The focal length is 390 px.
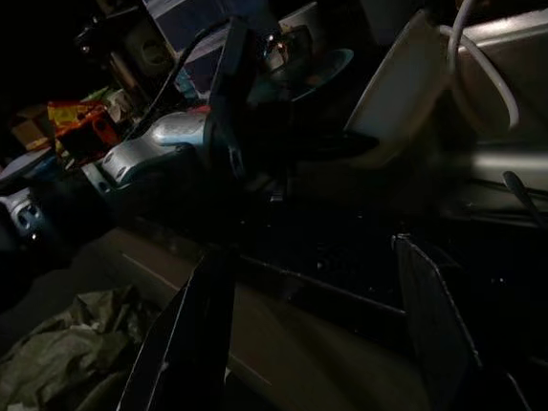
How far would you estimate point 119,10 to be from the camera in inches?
33.81

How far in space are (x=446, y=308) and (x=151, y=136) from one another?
0.282m

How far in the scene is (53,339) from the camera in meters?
1.078

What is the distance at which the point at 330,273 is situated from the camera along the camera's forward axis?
212mm

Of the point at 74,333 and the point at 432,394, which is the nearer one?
the point at 432,394

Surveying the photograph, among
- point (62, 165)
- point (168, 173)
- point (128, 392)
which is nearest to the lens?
point (128, 392)

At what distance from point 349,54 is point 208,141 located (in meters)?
0.316

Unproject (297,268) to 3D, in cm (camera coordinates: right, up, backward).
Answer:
(1.4, -3.7, -22.9)

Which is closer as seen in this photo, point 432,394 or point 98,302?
point 432,394

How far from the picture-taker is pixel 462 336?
0.233ft

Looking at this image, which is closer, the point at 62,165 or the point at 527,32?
the point at 527,32

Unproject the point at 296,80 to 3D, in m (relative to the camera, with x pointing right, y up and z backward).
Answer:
(0.031, 0.169, -0.515)

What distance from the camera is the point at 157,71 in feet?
3.000

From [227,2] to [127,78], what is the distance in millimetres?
360

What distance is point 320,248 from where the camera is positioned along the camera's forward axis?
23.1cm

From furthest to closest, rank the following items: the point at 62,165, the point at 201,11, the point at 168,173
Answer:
the point at 62,165 → the point at 201,11 → the point at 168,173

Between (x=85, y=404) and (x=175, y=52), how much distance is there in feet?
2.833

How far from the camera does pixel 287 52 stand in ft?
1.680

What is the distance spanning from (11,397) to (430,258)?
4.096 feet

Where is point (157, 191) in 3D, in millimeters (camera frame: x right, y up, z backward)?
(-91, 11, -302)

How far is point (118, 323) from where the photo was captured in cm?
113.5

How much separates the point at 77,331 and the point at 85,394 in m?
0.161

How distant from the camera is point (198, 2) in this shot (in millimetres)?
680
